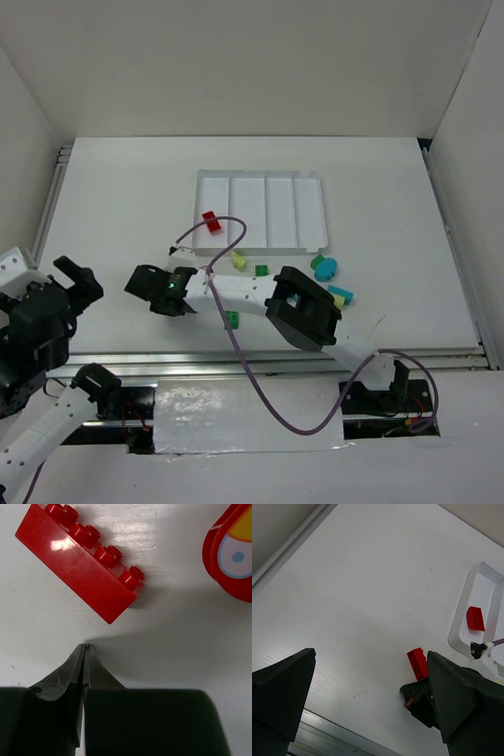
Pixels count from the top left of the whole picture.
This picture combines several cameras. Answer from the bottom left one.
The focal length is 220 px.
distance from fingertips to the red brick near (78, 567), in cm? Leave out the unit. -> 6.4
